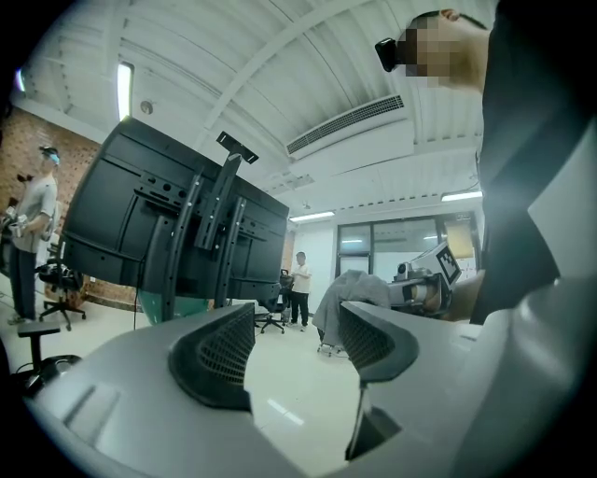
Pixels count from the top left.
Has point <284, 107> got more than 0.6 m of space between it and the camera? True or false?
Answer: True
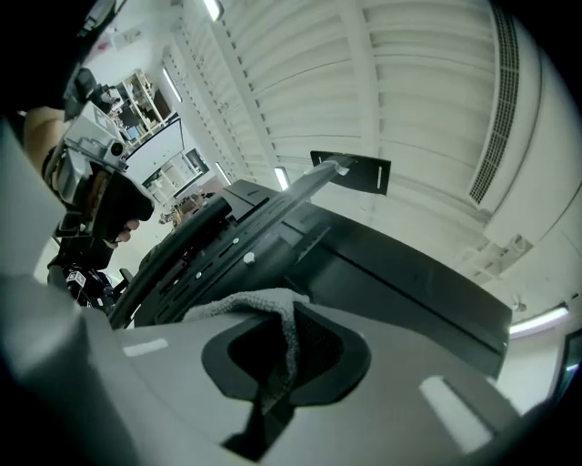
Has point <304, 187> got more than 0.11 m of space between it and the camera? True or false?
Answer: True
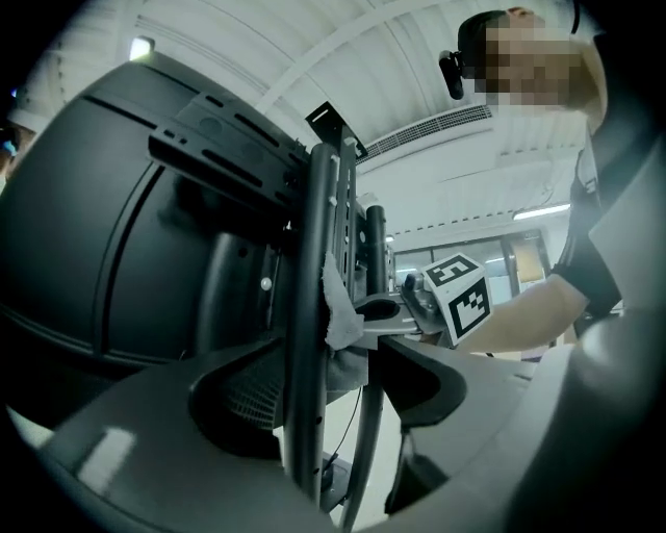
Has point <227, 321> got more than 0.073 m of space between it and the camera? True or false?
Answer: True
